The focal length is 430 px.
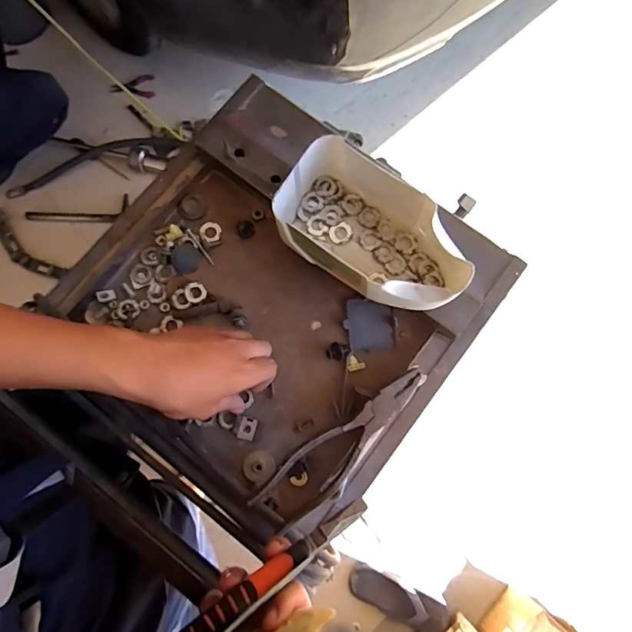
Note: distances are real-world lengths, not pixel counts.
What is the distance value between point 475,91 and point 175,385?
1.716 m

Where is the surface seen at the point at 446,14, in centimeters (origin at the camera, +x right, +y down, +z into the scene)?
(36.8, -85.2, 122.6)

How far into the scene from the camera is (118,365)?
0.319m

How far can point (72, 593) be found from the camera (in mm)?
313

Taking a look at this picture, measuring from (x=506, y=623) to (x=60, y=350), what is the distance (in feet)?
4.236

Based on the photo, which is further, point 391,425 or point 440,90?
point 440,90

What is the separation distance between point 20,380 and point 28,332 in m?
0.034

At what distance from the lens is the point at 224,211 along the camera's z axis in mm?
475

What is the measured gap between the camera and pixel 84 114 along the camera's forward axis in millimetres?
1501

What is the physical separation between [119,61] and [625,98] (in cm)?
202.6

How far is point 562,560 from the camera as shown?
129.5 cm

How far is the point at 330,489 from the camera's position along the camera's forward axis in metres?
0.391

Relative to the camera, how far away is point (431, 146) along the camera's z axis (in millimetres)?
1589

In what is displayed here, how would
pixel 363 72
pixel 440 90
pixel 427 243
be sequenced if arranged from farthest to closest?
pixel 440 90, pixel 363 72, pixel 427 243

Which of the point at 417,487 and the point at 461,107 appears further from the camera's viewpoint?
the point at 461,107

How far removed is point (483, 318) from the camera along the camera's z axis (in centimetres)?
45.5

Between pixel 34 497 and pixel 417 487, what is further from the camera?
pixel 417 487

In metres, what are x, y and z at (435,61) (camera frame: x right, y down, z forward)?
(0.429, -0.911, 1.557)

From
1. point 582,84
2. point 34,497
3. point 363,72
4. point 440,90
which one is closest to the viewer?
point 34,497

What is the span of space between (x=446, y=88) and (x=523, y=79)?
356 mm

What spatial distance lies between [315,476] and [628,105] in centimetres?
222.1

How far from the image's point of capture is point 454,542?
132.8 centimetres

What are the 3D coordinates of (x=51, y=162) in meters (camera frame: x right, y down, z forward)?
(-0.857, -0.498, 1.409)
